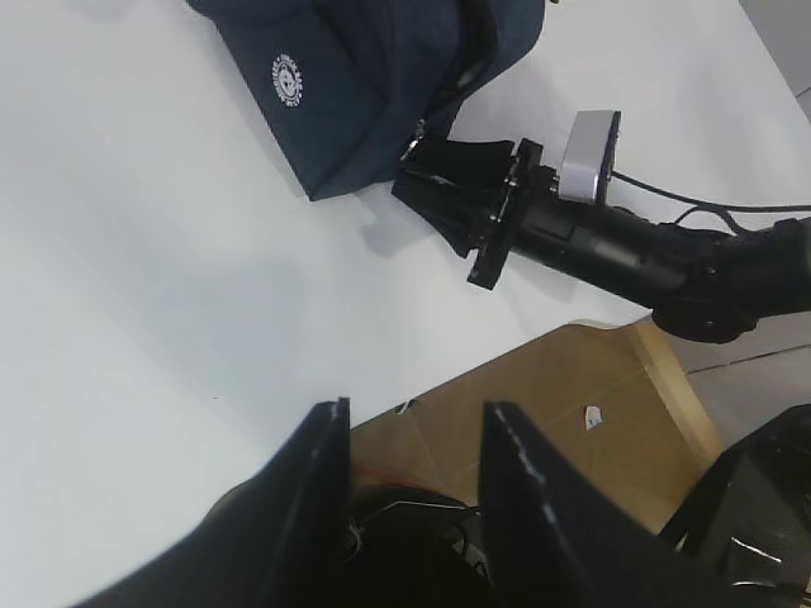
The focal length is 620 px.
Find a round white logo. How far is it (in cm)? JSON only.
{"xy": [288, 79], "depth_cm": 41.4}
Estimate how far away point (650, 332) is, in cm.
151.1
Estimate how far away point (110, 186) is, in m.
0.44
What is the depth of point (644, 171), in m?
0.62
